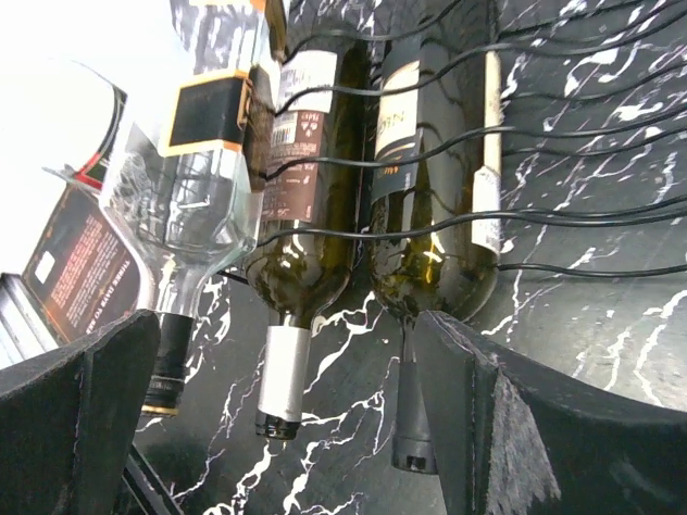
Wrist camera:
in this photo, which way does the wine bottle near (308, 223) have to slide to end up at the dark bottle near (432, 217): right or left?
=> Right
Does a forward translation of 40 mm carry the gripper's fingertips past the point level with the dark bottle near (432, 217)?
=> No
